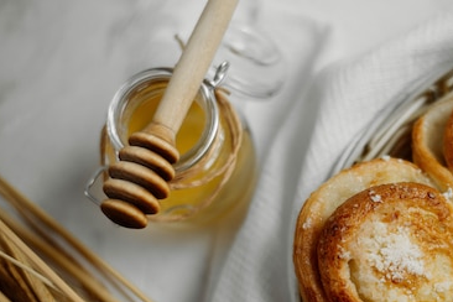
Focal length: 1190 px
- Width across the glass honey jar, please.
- around 6.2 cm
